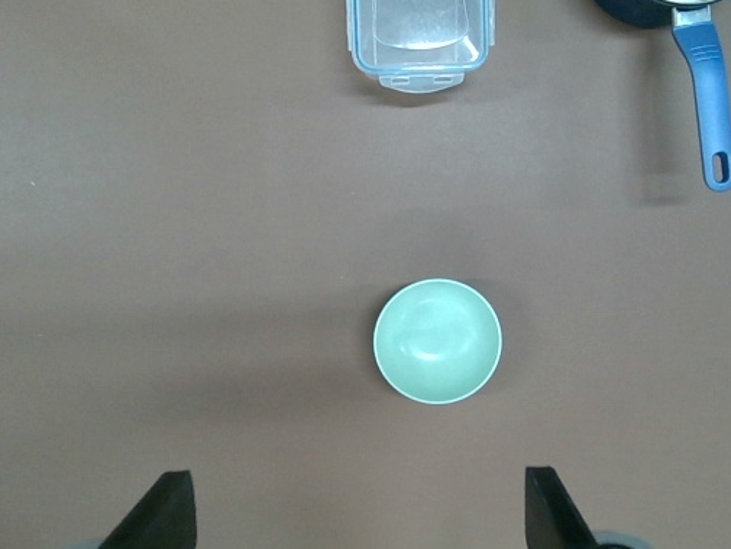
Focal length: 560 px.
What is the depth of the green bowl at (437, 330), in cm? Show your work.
Physical size ≈ 13.9 cm
Opposite edges: (374, 341), (501, 341)
Size in the image = 501 − 374 = 127 px
Distance = focal length × physical size ÷ size in the image = 560 × 13.9 ÷ 127 = 61.3 cm
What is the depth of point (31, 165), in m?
0.616
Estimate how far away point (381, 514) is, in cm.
66.6
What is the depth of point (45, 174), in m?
0.617
